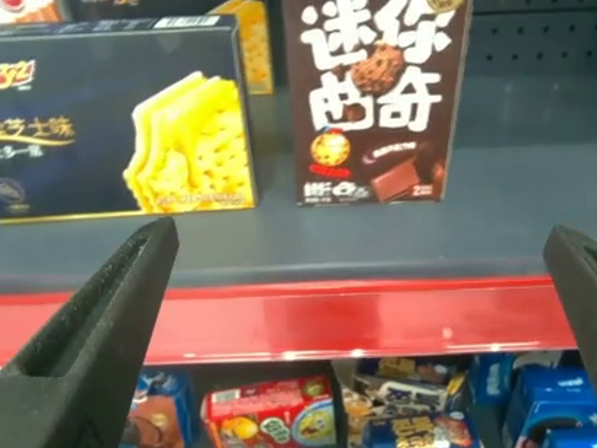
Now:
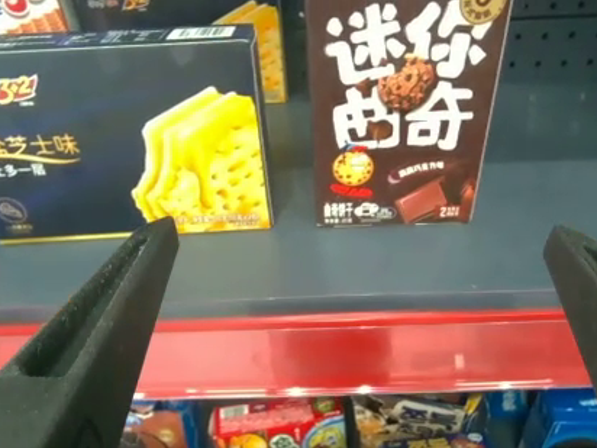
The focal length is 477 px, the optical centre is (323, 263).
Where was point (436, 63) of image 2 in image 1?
[404, 49]
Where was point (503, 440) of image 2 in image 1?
[485, 418]
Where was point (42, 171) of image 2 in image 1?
[39, 152]
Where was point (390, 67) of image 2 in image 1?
[362, 53]
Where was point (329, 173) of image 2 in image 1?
[308, 154]
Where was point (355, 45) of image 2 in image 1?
[329, 33]
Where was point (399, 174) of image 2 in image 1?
[373, 155]
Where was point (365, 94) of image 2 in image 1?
[340, 79]
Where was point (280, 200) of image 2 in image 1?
[264, 182]
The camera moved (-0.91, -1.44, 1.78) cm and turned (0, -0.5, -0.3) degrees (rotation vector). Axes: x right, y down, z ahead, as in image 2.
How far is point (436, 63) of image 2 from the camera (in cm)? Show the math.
Match in image 1: (404, 49)
Lens distortion: small
With the camera's turn undone = (404, 49) rotated by (0, 0.5, 0.3) degrees = (409, 49)
Parallax in x = 409 - 436 = -27 px
Pixels from centre = 409 - 323 = 86 px
Depth = (focal length × move right - pixels from centre × move ahead) / parallax = (477 × (-0.91) - 86 × 1.78) / (-27) = (-434.07 - 153.08) / (-27) = -587.15 / (-27) = 21.7 cm
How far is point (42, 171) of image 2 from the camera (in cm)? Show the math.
Match in image 1: (39, 152)
Lens distortion: small
With the camera's turn undone = (39, 152) rotated by (0, 0.5, 0.3) degrees = (45, 151)
Parallax in y = 151 - 171 = -20 px
Pixels from centre = 151 - 263 = -112 px
Depth = (focal length × move down - pixels from centre × move ahead) / parallax = (477 × (-1.44) - (-112) × 1.78) / (-20) = (-686.88 - (-199.36)) / (-20) = -487.52 / (-20) = 24.4 cm
